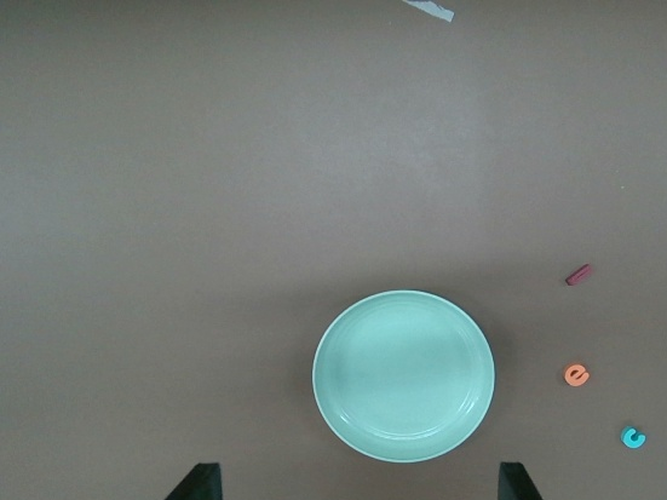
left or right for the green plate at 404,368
right
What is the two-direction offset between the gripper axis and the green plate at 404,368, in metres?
right by 0.025, down by 0.052
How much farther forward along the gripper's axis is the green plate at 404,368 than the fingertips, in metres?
0.362
